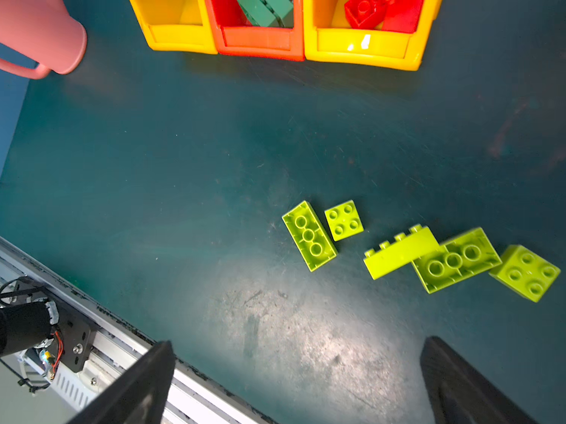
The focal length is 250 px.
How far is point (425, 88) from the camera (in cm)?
27.3
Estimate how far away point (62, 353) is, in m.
0.376
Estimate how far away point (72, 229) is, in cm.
41.9
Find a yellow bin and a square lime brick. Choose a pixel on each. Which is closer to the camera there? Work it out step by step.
Yellow bin: at (334, 43), depth: about 26.5 cm
Square lime brick: at (526, 272), depth: about 21.6 cm
Comparison: 21.6 < 26.5
Answer: square lime brick
